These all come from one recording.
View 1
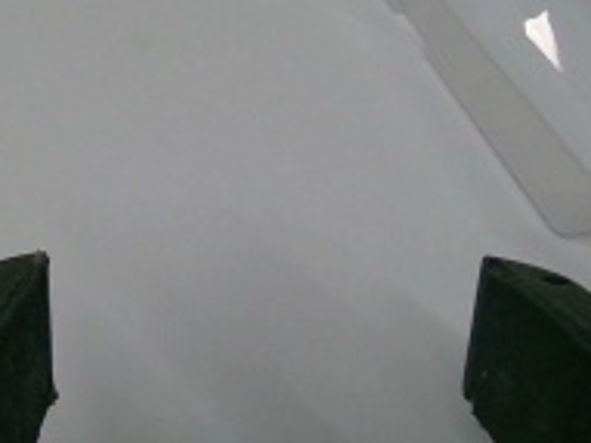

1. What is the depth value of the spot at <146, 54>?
It's roughly 7.6 inches from the lens.
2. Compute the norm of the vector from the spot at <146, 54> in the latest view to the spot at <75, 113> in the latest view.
Roughly 1.2 inches in a straight line.
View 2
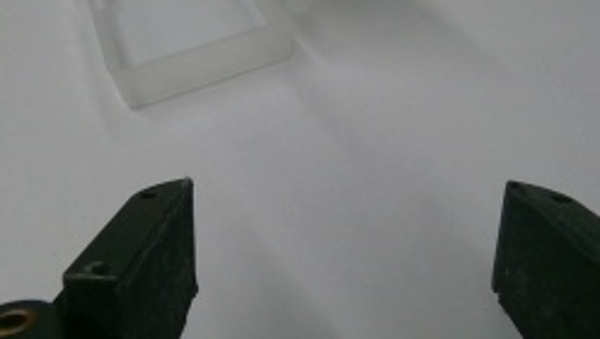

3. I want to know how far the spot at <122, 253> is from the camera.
It's 2.9 inches away.
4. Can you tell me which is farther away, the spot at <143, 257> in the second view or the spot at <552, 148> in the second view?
The spot at <552, 148> in the second view is the more distant one.
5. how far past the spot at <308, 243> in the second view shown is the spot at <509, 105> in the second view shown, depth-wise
Estimated 1.1 inches.
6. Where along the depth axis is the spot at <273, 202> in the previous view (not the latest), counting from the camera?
Maybe 6.3 inches.
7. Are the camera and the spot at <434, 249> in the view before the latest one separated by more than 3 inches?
Yes
